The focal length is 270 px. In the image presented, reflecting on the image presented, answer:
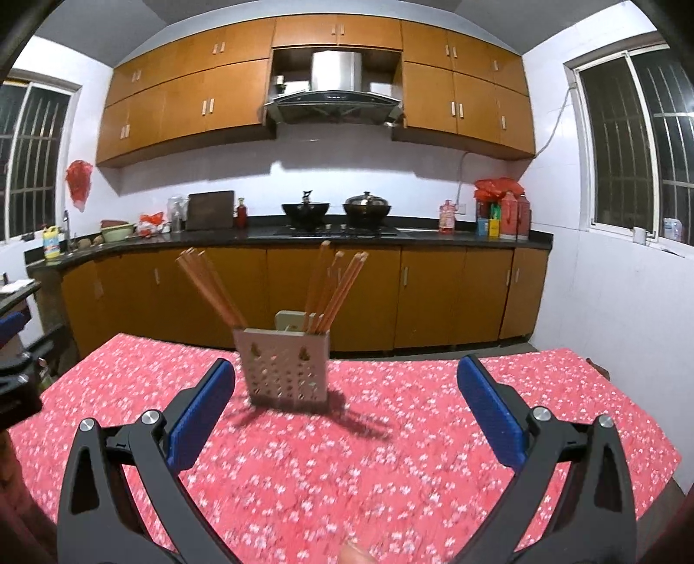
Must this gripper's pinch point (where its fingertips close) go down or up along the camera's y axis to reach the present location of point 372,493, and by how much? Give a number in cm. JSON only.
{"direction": "down", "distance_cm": 20.8}

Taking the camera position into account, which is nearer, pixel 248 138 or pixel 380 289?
pixel 380 289

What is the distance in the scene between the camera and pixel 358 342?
164.5cm

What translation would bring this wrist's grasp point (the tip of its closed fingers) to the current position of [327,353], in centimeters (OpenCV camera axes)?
(-2.7, 6.1, 22.8)

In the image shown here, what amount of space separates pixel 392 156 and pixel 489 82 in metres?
1.029

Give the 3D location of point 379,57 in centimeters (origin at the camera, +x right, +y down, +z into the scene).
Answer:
(23.6, -162.2, 142.2)

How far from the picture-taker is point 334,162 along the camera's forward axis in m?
1.867

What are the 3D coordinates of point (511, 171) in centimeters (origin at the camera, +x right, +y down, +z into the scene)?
(145.9, -98.3, 190.5)

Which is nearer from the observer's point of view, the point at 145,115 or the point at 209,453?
the point at 209,453

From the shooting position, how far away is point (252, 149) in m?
1.800

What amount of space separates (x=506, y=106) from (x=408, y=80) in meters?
0.798

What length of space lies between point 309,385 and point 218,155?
6.800 ft

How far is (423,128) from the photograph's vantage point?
1.494m

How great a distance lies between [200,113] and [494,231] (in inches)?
91.02

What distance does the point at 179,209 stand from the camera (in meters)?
1.778

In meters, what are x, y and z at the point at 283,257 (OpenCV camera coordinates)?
(-0.353, -0.139, 1.459)

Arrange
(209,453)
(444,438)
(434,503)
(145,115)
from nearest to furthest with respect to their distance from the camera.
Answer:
1. (434,503)
2. (209,453)
3. (444,438)
4. (145,115)

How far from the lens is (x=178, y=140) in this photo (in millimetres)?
1458

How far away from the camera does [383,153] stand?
1865 mm

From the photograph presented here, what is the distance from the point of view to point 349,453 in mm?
301

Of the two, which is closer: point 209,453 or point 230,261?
point 209,453

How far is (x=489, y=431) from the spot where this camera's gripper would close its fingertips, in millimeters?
76

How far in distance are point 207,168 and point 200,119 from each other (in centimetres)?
49.4

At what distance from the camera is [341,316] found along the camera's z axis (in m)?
1.582

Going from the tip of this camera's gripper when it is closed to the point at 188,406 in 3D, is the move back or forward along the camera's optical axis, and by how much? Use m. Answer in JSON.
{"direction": "back", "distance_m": 0.057}

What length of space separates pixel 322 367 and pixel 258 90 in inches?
69.90

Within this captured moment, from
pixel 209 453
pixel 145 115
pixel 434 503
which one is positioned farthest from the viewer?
pixel 145 115
